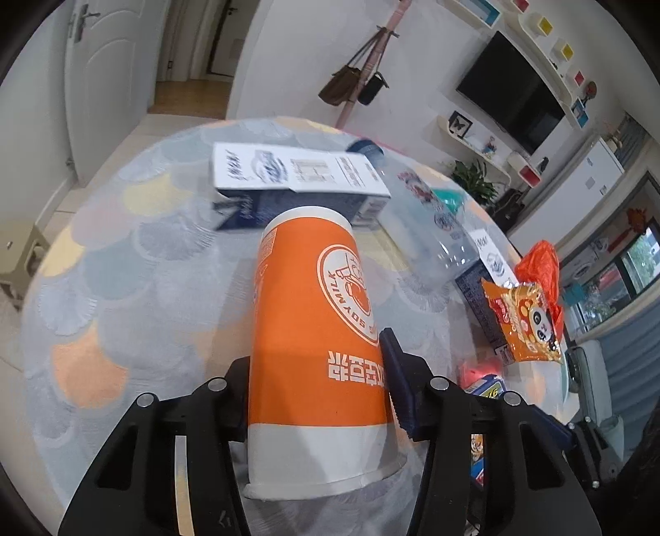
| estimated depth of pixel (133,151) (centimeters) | 108 |
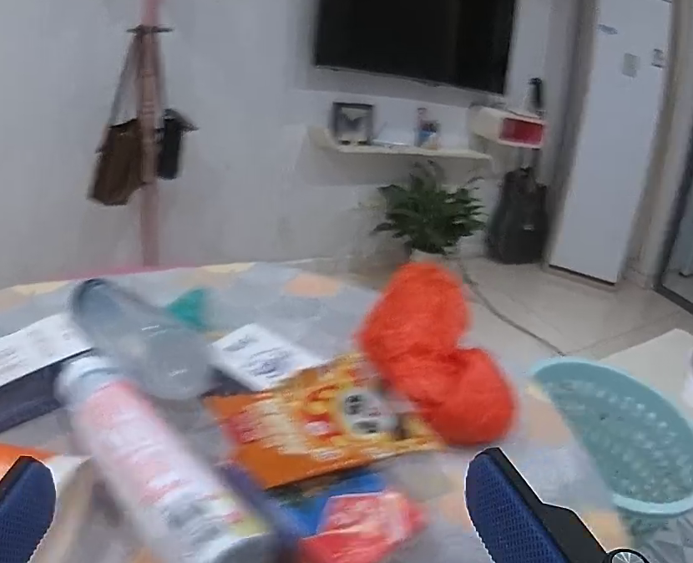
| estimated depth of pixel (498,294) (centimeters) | 237 |
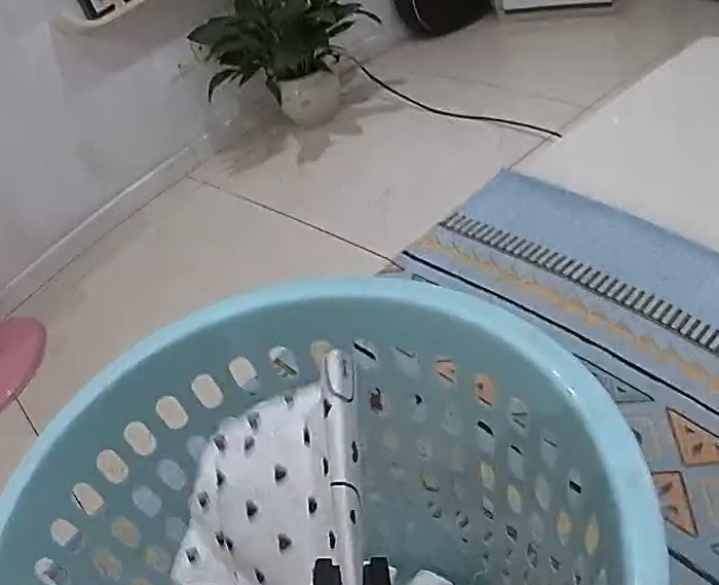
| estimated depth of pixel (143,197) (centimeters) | 183 |
